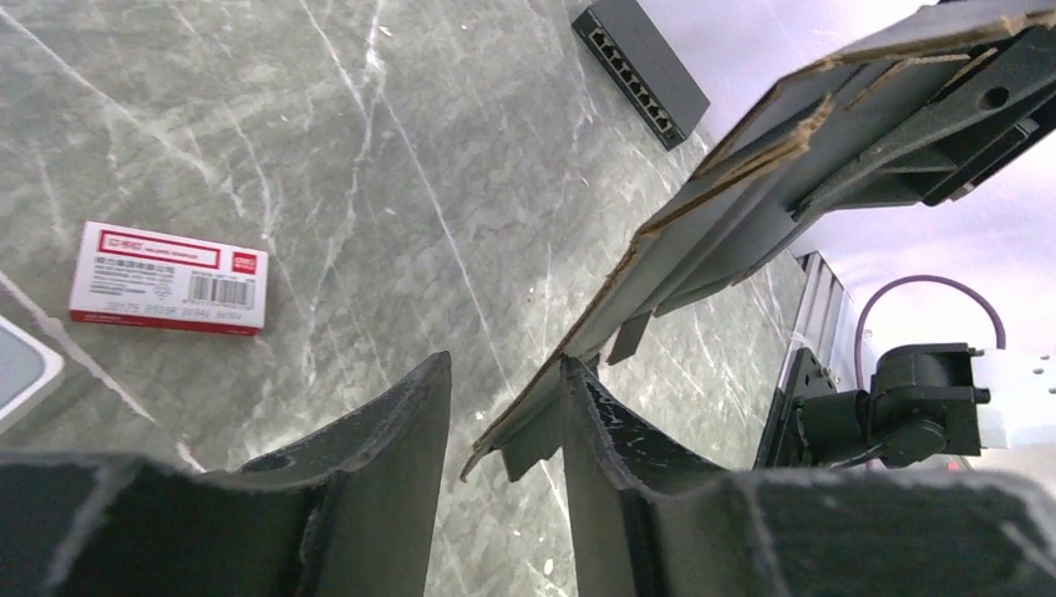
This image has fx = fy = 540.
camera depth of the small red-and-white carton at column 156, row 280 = 9 inches
